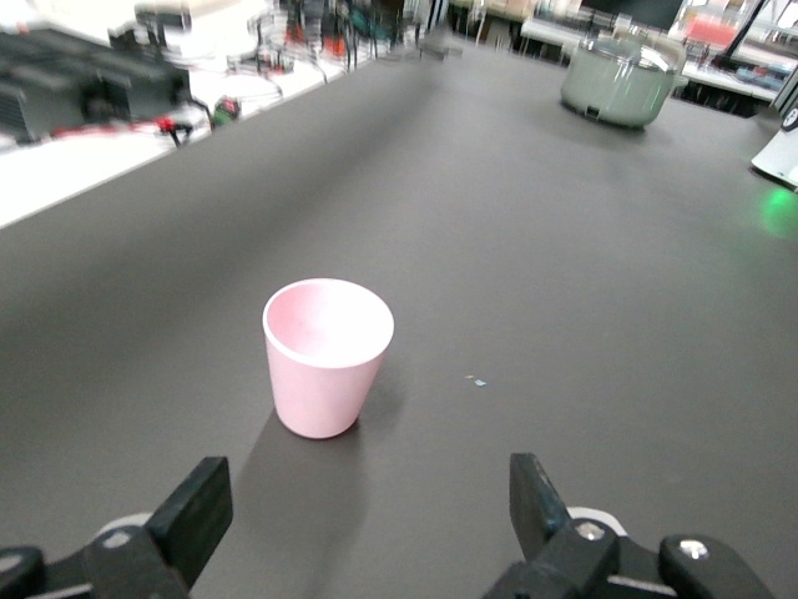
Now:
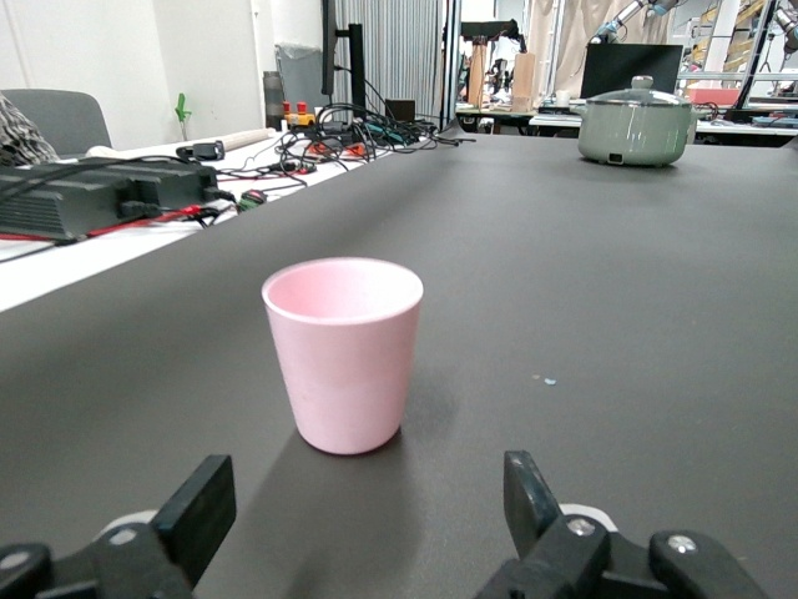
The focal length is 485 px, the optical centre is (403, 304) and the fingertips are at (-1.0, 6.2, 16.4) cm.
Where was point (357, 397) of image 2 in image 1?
[329, 403]
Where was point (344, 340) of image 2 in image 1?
[329, 376]
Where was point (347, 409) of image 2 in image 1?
[320, 410]
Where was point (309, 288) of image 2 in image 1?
[301, 314]
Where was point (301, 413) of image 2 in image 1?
[282, 408]
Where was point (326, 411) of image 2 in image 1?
[303, 410]
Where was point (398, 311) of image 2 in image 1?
[373, 356]
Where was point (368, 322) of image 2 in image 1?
[350, 366]
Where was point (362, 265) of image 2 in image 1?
[344, 289]
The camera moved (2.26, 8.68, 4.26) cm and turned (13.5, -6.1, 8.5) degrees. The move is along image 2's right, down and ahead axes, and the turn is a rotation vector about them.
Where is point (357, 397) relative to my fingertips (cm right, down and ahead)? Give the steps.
In image 1: (329, 403)
Lens distortion: small
Without the rotation = (329, 403) rotated by (-13.5, 6.1, -8.5) degrees = (403, 536)
Shift in y = 536 − 397 = 139 px
Pixels from centre = 536 − 304 = 232 px
Depth = (focal length × move down − pixels from centre × move ahead) ÷ shift = (485 × 8.68 − 232 × 4.26) ÷ 139 = (4209.8 − 988.32) ÷ 139 = 3221.48 ÷ 139 = 23.2 cm
Right of the camera = (x − centre x) × depth ÷ focal length = (357 − 403) × 23.2 ÷ 485 = -2.2 cm
Down from the camera = (y − centre y) × depth ÷ focal length = (397 − 304) × 23.2 ÷ 485 = 4.4 cm
Offset = (right, down, depth) − fingertips = (-2.2, 4.4, 23.2) − (-1.0, 6.2, 16.4) = (-1.2, -1.8, 6.8) cm
If I closed now, would that point be between the fingertips? no
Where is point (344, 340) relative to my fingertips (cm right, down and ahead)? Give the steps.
In image 1: (329, 376)
Lens distortion: small
Without the rotation = (329, 376) rotated by (-13.5, 6.1, -8.5) degrees = (399, 505)
Shift in y = 505 − 340 = 165 px
Pixels from centre = 505 − 304 = 201 px
Depth = (focal length × move down − pixels from centre × move ahead) ÷ shift = (485 × 8.68 − 201 × 4.26) ÷ 165 = (4209.8 − 856.26) ÷ 165 = 3353.54 ÷ 165 = 20.3 cm
Right of the camera = (x − centre x) × depth ÷ focal length = (344 − 403) × 20.3 ÷ 485 = -2.5 cm
Down from the camera = (y − centre y) × depth ÷ focal length = (340 − 304) × 20.3 ÷ 485 = 1.5 cm
Offset = (right, down, depth) − fingertips = (-2.5, 1.5, 20.3) − (-1.0, 6.2, 16.4) = (-1.5, -4.7, 3.9) cm
If I closed now, would that point be between the fingertips? no
